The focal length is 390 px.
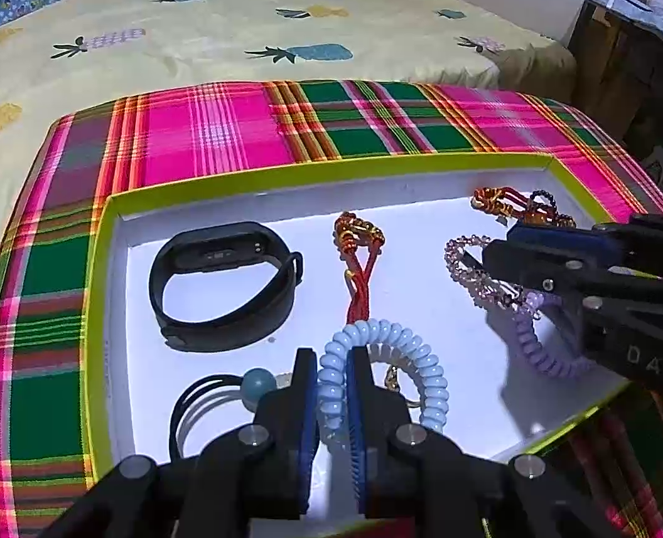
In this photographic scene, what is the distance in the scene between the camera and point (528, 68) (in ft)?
2.49

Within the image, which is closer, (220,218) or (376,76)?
(220,218)

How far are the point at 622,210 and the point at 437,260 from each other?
8.67 inches

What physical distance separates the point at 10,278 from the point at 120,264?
0.230 feet

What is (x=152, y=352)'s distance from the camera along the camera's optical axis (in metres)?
0.14

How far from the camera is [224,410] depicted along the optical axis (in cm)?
13.4

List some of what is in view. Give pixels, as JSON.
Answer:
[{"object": "pale blue coil bracelet", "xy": [385, 374]}]

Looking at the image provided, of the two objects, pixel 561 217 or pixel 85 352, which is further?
pixel 561 217

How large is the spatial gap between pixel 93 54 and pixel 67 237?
0.58 m

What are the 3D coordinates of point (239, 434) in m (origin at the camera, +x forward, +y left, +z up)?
(0.081, 0.021, -0.038)

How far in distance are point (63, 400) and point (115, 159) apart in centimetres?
16.0

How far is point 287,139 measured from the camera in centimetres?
25.1

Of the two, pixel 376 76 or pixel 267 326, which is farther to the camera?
pixel 376 76

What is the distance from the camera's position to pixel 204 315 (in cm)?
15.9

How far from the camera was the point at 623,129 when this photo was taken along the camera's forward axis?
0.97 m

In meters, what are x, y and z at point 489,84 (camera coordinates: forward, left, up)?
(0.670, -0.320, 0.371)

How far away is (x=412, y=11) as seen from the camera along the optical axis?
3.004 ft

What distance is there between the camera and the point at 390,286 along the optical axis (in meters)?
0.18
